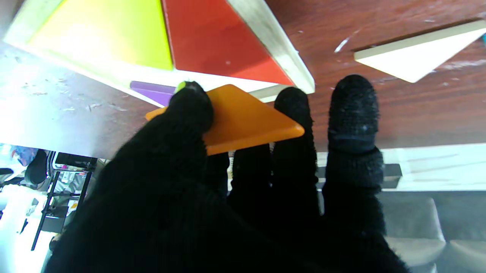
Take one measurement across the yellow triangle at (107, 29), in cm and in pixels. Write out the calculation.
Real size ≈ 6.6 cm
Edge pixels: (45, 23), (166, 35)
Size in pixels = √((166 − 45)² + (35 − 23)²) = 122 px
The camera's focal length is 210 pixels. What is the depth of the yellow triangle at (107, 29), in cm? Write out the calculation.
Distance = focal length × real size / size in pixels = 210 × 6.6 / 122 = 11.4 cm
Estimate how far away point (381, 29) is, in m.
0.120
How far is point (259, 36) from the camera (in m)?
0.119
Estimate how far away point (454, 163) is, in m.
0.359
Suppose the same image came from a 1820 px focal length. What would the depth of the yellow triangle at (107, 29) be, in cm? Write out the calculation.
Distance = focal length × real size / size in pixels = 1820 × 6.6 / 122 = 98.5 cm
